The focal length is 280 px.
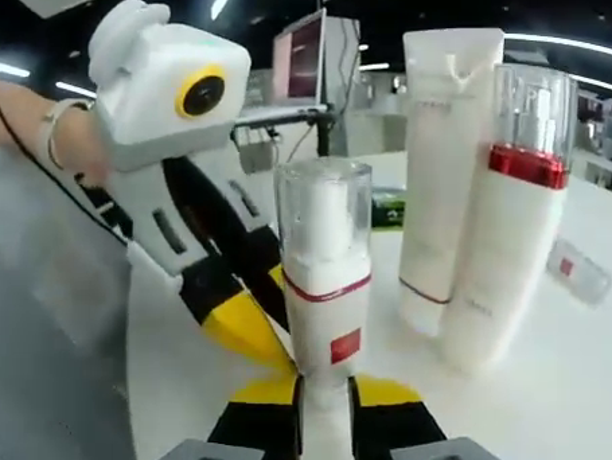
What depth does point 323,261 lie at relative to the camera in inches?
3.61

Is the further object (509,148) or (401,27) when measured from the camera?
(401,27)

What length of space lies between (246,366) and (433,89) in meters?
0.191

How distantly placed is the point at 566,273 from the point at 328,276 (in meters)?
0.269

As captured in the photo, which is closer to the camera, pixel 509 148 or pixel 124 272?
pixel 509 148

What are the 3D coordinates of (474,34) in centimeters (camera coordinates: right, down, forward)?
(7.8, -9.7, 9.6)

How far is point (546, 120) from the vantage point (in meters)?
0.078

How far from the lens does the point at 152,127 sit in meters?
0.109

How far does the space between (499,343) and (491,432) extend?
0.050 meters

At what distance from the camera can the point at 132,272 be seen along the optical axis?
273mm

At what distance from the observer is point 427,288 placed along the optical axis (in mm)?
158

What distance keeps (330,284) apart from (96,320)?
234 mm

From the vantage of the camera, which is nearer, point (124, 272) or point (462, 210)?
point (462, 210)

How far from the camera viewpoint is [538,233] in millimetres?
88

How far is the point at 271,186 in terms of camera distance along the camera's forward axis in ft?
1.666

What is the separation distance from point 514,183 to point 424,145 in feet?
0.183

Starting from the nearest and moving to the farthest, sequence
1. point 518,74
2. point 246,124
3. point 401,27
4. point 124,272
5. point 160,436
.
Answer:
point 518,74, point 160,436, point 124,272, point 246,124, point 401,27

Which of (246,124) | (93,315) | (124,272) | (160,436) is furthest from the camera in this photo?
(246,124)

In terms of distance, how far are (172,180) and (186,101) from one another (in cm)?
4.9

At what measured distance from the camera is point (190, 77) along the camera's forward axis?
0.102m

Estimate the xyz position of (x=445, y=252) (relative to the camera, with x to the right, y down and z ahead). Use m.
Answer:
(0.076, 0.011, 0.142)

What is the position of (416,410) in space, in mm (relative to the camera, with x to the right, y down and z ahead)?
(33, 55, 70)

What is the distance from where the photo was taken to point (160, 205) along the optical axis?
5.00 inches
